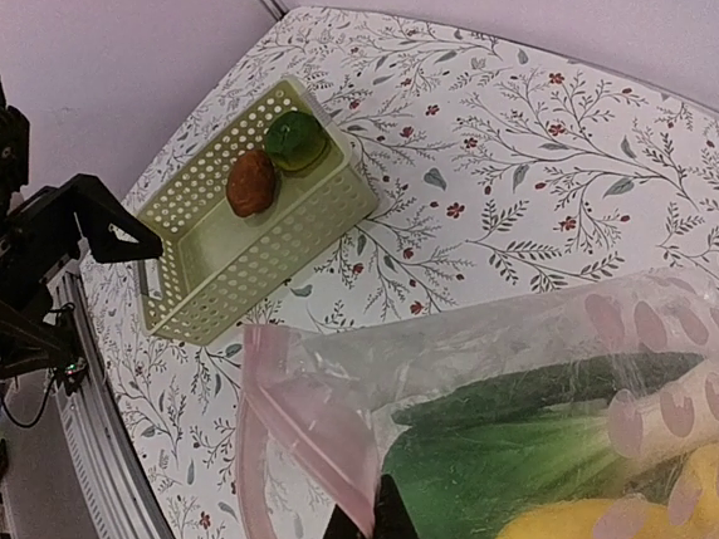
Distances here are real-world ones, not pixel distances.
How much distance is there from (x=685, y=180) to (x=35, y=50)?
0.953 meters

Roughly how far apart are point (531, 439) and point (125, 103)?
85.8cm

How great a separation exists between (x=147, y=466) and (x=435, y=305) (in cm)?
40.4

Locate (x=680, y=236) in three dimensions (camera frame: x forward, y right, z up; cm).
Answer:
(28.2, 26.2, 2.7)

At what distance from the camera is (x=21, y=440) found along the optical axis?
65.3 centimetres

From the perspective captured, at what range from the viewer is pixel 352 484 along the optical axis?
83 mm

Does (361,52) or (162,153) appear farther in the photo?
(162,153)

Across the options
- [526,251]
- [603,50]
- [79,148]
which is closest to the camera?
[526,251]

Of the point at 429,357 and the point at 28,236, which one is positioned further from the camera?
the point at 429,357

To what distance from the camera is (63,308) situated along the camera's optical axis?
705 mm

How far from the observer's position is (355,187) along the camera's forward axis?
398 mm

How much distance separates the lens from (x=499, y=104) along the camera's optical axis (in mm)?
420

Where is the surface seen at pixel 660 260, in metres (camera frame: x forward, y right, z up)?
(0.284, 0.240, 0.007)

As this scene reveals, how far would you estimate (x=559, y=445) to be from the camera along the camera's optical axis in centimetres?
23.7

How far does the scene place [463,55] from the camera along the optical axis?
47.7cm

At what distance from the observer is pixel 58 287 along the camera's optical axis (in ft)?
2.579

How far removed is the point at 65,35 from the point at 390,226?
694 millimetres

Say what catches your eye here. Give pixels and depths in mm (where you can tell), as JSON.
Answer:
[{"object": "pink zipper strip", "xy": [306, 406]}, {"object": "green cucumber", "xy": [551, 393], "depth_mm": 273}, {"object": "bok choy", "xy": [500, 476], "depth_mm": 239}]
